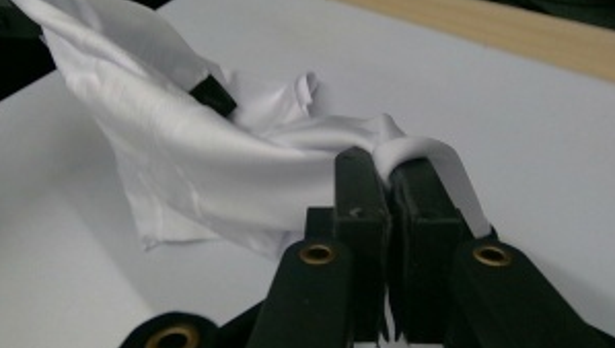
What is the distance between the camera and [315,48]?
0.442m

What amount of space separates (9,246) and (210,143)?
11.08 inches

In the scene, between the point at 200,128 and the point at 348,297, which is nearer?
the point at 348,297

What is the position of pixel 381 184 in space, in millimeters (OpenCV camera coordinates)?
(16, 2, 95)

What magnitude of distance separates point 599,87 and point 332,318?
35.3 cm

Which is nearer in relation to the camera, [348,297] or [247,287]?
[348,297]

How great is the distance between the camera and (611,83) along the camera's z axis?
32.2cm

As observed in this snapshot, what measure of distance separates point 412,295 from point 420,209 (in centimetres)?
1.5

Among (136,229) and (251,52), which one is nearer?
(136,229)

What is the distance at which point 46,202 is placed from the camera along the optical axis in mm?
388

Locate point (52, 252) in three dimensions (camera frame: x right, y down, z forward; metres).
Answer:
(-0.191, 0.058, 0.350)

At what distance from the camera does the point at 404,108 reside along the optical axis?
0.357 m

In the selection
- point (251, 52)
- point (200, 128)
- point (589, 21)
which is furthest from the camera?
point (589, 21)

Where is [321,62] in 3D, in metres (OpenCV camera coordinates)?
(0.014, -0.107, 0.424)

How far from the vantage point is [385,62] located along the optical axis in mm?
402

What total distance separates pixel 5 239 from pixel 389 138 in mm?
374

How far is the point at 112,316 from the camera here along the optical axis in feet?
0.989

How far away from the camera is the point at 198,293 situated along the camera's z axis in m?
0.295

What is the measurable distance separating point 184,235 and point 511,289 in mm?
285

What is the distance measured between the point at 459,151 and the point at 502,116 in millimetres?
48

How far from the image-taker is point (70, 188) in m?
0.393

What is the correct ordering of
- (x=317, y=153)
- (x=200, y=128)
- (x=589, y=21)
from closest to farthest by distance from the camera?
(x=317, y=153) < (x=200, y=128) < (x=589, y=21)

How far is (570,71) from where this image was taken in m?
0.341
